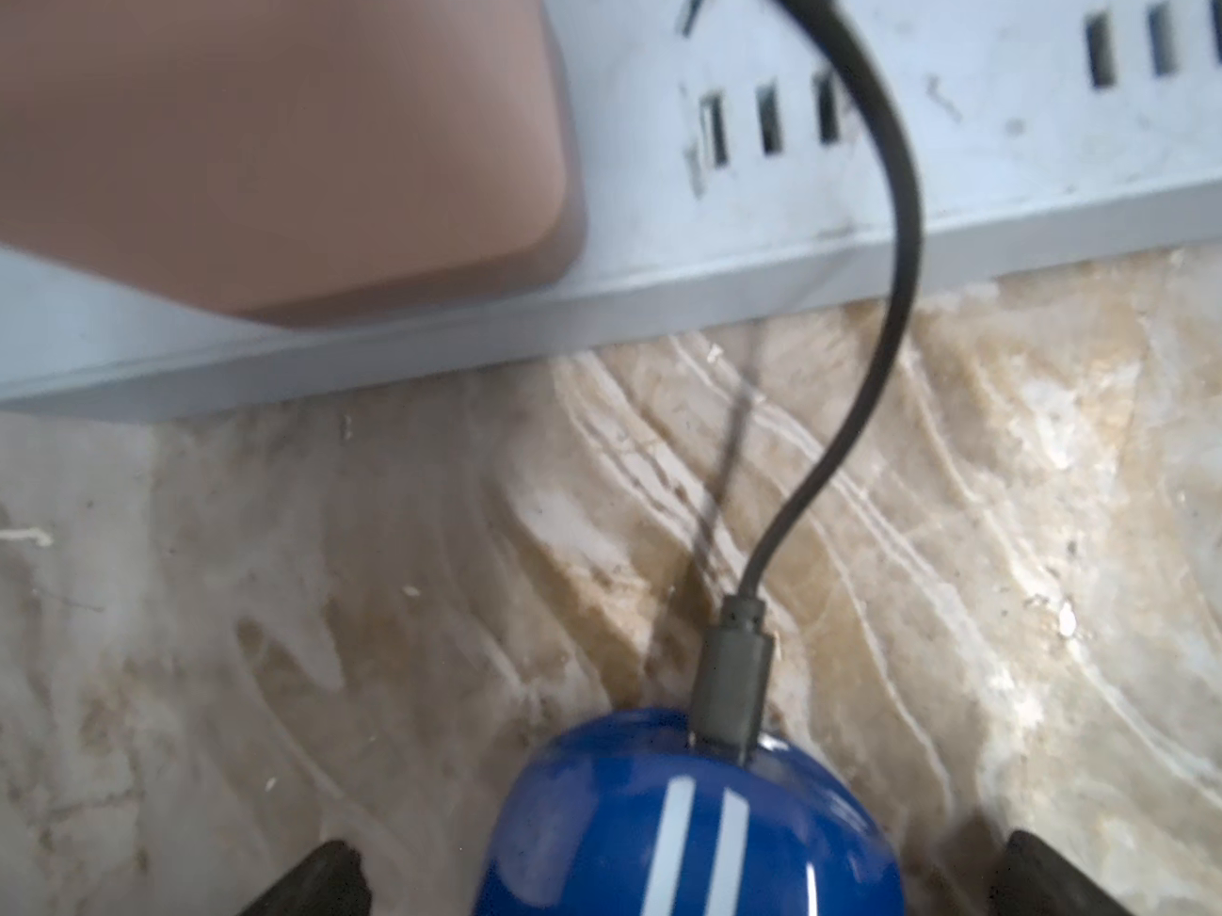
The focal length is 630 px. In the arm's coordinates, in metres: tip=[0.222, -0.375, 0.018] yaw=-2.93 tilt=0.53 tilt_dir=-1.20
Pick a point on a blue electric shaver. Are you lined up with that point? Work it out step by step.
Blue electric shaver: pixel (685, 899)
Where the gripper would land: (678, 867)
Offset right in the picture ≈ 0.003 m
Offset up in the picture ≈ 0.010 m (measured in the arm's xy plane; from this camera angle, the point appears below the landing spot)
Picture right, in the arm's axes = (cos(yaw), sin(yaw)) = (cos(-2.93), sin(-2.93)) = (-0.978, -0.210)
Picture up, in the arm's axes = (-sin(yaw), cos(yaw)) = (0.210, -0.978)
Move = offset right × picture right + offset up × picture up = 0.003 × (-0.978, -0.210) + 0.010 × (0.210, -0.978) = (-0.001, -0.010) m
New position = tip + move = (0.222, -0.375) + (-0.001, -0.010) = (0.221, -0.385) m
Distance to move = √((-0.001)² + (-0.010)²) = 0.010 m
Lined up (within 0.02 m)? 0.010 < 0.02, so yes
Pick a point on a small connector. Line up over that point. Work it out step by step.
Small connector: pixel (729, 686)
Where the gripper would land: (678, 867)
Offset right in the picture ≈ 0.008 m
Offset up in the picture ≈ 0.029 m
Picture right, in the arm's axes = (cos(yaw), sin(yaw)) = (cos(-2.93), sin(-2.93)) = (-0.978, -0.210)
Picture up, in the arm's axes = (-sin(yaw), cos(yaw)) = (0.210, -0.978)
Move = offset right × picture right + offset up × picture up = 0.008 × (-0.978, -0.210) + 0.029 × (0.210, -0.978) = (-0.002, -0.030) m
New position = tip + move = (0.222, -0.375) + (-0.002, -0.030) = (0.220, -0.405) m
Distance to move = √((-0.002)² + (-0.030)²) = 0.030 m
Lined up already (within 0.02 m)? 0.030 ≥ 0.02, so no
